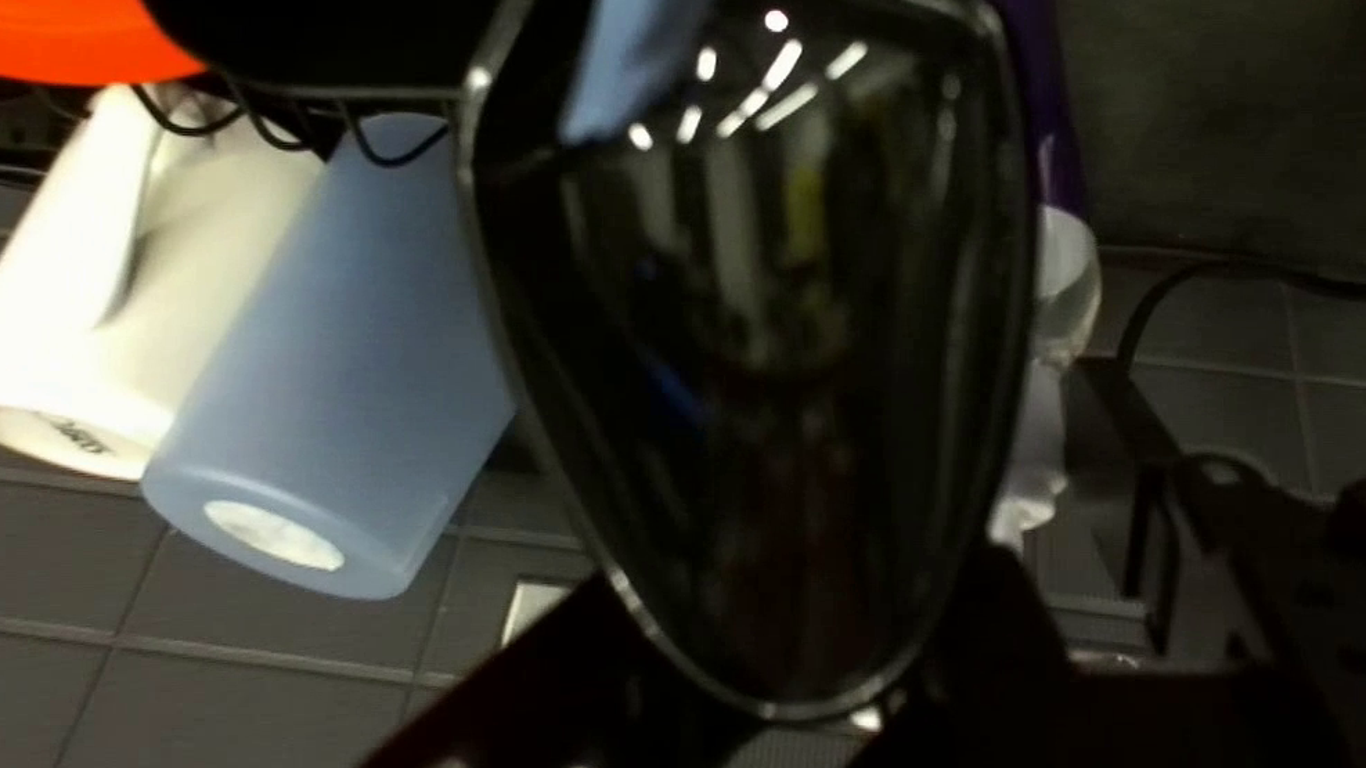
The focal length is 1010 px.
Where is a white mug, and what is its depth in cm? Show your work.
Pixel: (133, 262)
Edge pixels: (19, 450), (206, 136)
Apparent span = sqrt((206 - 19)**2 + (450 - 136)**2) = 365 px
True span ~ 10.3 cm
Distance from the camera = focal length * true span / apparent span = 1010 * 10.3 / 365 = 28.5 cm
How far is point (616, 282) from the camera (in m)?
0.095
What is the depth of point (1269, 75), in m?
0.328
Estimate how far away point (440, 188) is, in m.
0.287
